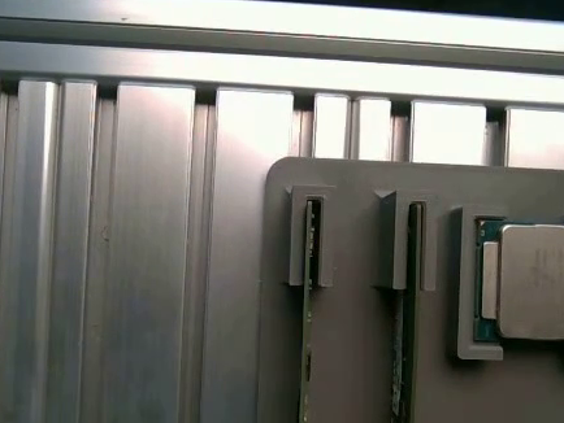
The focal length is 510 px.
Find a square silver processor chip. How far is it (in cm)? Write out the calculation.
Position in the image: (549, 273)
Edge pixels: (547, 226), (547, 339)
Span in pixels = 339 - 226 = 113 px
True span ≈ 4.3 cm
Depth = focal length · true span / span in pixels = 510 · 4.3 / 113 = 19.4 cm
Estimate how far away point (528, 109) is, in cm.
21.4
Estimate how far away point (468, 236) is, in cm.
19.8
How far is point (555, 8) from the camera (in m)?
1.054
